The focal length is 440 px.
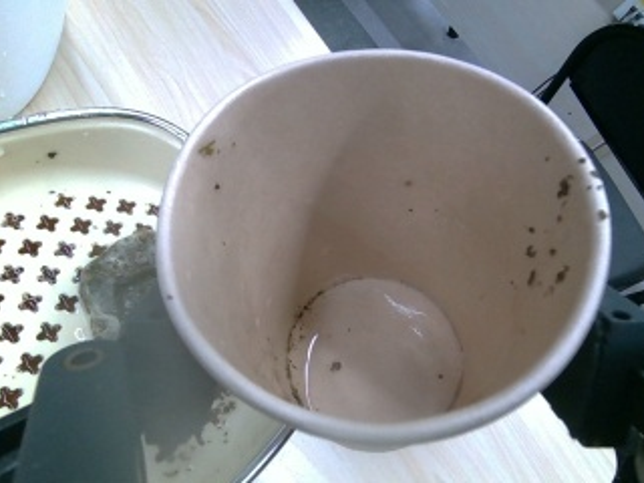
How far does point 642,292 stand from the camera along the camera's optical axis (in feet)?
2.562

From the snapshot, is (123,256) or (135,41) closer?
(123,256)

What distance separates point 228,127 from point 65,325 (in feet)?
0.369

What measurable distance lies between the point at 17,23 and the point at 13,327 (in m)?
0.184

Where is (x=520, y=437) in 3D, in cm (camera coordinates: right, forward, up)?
(15.4, 33.5, -15.2)

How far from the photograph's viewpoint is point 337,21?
157.2cm

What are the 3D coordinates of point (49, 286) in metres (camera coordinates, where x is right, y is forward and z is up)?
(-0.097, 0.156, -0.016)

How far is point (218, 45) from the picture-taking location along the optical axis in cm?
38.9

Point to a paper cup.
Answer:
(385, 250)

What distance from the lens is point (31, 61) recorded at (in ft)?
0.882

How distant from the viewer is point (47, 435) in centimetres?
5.2

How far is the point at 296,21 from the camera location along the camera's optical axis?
0.450 metres

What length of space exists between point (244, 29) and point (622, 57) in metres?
0.613

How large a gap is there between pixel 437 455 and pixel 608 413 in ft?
0.852

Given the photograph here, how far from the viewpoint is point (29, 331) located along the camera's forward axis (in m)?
0.148

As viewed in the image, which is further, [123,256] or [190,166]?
[123,256]

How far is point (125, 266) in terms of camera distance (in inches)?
6.60

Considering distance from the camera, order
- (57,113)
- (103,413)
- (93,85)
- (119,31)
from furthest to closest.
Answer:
(119,31)
(93,85)
(57,113)
(103,413)
